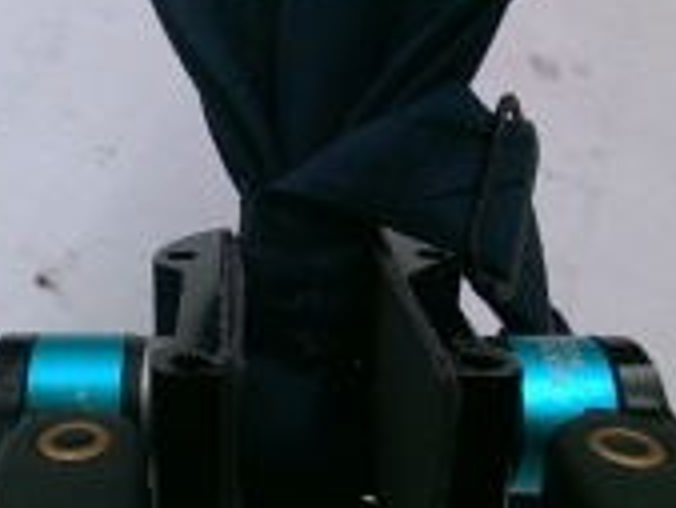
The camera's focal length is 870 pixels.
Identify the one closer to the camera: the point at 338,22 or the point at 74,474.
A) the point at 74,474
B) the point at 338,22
A) the point at 74,474

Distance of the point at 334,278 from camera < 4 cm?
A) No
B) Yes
A) No

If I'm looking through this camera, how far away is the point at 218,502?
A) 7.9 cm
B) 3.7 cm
A) 7.9 cm

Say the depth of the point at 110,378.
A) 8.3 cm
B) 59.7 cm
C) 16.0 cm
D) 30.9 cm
A) 8.3 cm

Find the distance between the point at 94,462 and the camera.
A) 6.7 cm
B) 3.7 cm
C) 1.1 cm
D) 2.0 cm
A) 6.7 cm

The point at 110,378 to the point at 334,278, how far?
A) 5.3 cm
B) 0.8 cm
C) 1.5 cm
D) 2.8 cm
D) 2.8 cm

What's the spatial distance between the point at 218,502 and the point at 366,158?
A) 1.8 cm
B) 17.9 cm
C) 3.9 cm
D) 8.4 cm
C) 3.9 cm

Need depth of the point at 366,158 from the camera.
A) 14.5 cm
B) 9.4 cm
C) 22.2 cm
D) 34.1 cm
B) 9.4 cm

